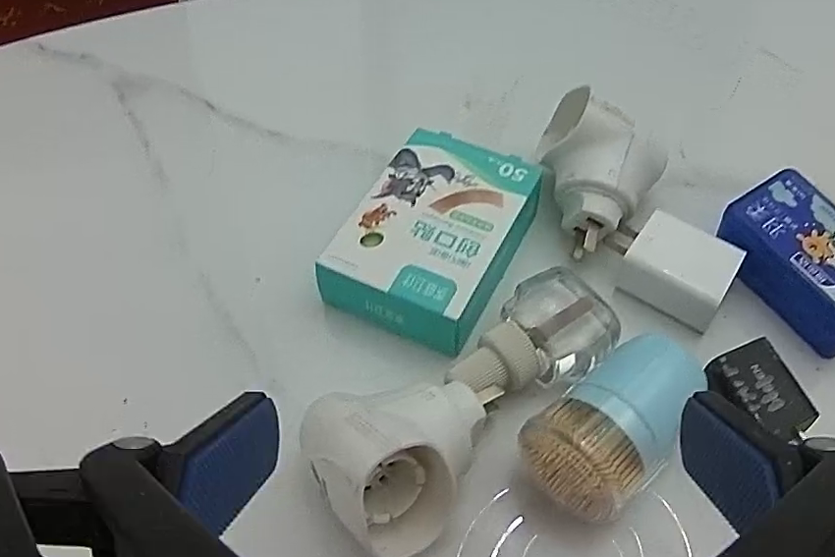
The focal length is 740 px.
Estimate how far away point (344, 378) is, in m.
0.311
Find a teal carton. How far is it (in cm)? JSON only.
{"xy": [427, 245], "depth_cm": 32.0}
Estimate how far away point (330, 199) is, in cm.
37.9
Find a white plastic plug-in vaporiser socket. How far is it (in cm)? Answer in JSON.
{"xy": [389, 458], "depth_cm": 22.7}
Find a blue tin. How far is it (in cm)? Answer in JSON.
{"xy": [820, 271], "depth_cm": 32.0}
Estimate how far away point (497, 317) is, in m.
0.336
